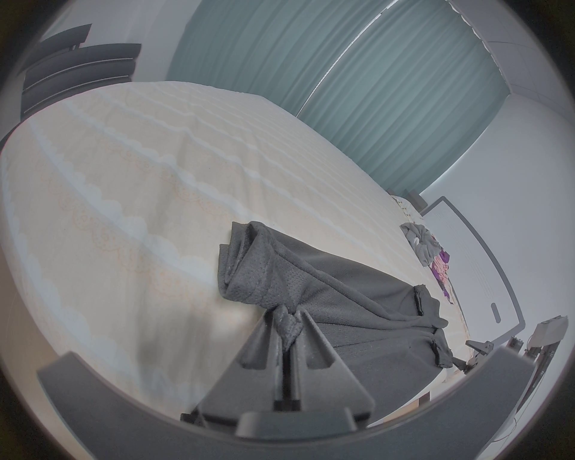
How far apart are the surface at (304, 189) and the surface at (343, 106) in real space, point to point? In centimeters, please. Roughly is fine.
About 147 centimeters.
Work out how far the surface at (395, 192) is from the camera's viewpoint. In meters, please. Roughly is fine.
About 1.62 meters.
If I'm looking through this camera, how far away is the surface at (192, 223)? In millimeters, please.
About 115 millimeters.
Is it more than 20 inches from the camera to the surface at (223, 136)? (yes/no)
No.
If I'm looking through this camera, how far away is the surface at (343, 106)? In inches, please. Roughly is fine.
About 45 inches.
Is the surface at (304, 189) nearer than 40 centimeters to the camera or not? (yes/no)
Yes.
